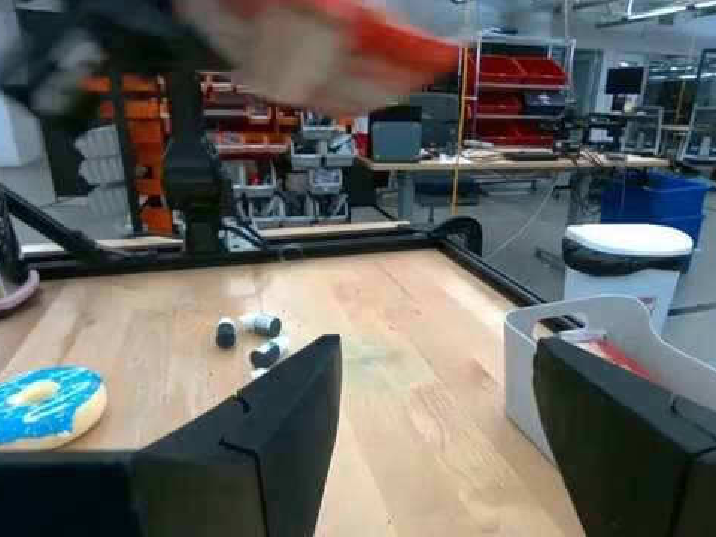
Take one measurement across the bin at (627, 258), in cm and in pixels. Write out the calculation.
Physical span ≈ 42.3 cm
Opposite edges: (562, 244), (676, 284)
Apparent span = √((676 − 562)² + (284 − 244)²) = 121 px
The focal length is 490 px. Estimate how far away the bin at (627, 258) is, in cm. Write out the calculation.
Depth = focal length × physical span / apparent span = 490 × 42.3 / 121 = 171.3 cm
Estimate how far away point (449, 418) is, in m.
0.382
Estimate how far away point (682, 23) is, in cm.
471.9
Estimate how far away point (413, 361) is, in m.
0.463
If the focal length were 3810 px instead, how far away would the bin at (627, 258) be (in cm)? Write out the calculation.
Depth = focal length × physical span / apparent span = 3810 × 42.3 / 121 = 1331.9 cm
